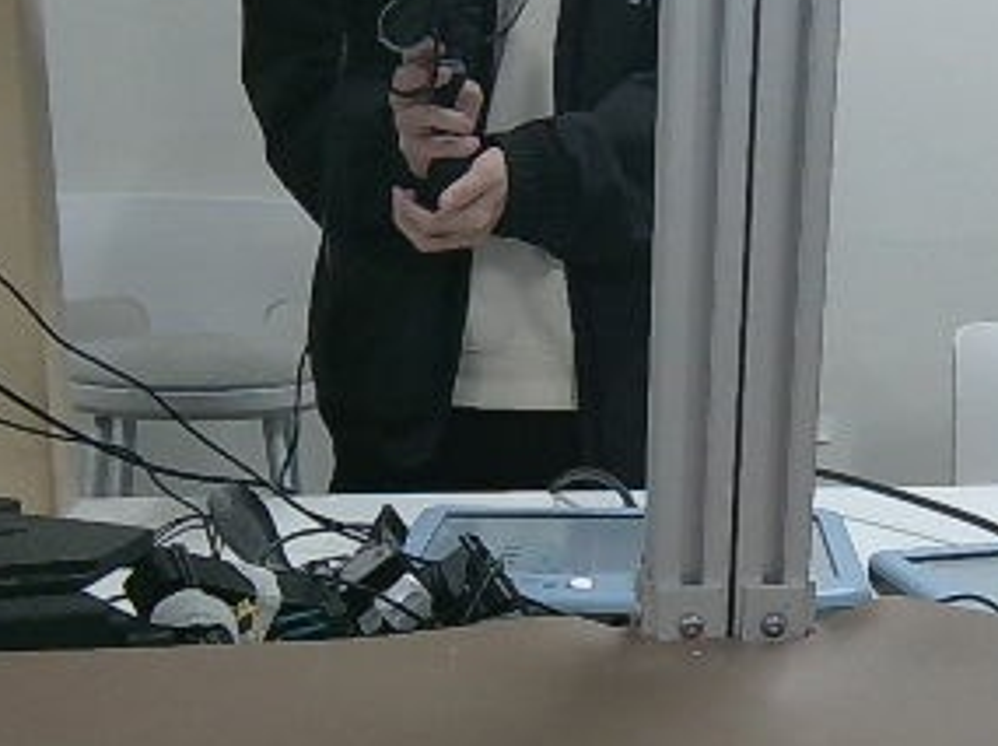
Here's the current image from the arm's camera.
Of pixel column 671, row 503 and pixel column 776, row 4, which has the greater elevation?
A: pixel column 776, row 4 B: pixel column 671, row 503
A
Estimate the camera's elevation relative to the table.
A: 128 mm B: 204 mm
B
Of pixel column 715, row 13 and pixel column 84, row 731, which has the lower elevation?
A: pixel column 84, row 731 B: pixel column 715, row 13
A
